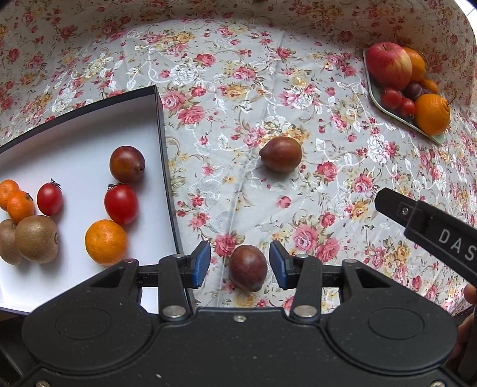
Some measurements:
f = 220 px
**Question:** If the gripper is at the image centre, which way, right or left, must it move in the image to reach the red cherry tomato at (121, 204)? Answer in JSON.
**Answer:** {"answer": "left"}

**Question:** To touch the red cherry tomato at (121, 204) and then the brown fruit at (247, 263), should the gripper travel to the right or left? Answer in JSON.
**Answer:** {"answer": "right"}

